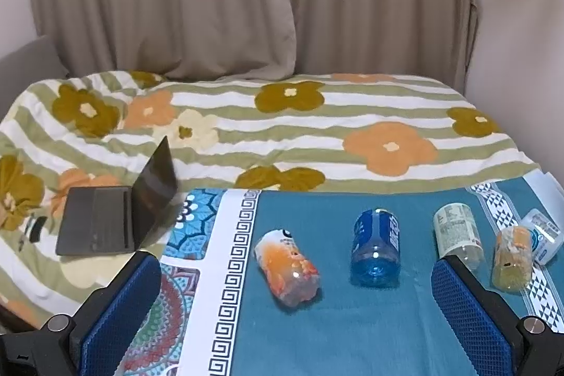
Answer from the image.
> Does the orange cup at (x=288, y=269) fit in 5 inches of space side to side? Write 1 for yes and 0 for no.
1
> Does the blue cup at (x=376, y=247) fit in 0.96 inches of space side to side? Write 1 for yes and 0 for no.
0
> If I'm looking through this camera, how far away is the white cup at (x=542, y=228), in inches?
14.7 inches
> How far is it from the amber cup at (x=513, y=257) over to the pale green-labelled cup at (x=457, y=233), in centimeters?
8.9 centimeters
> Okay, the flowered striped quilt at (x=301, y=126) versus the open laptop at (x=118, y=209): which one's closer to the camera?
the open laptop
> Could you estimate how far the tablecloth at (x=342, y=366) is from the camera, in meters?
0.305 meters
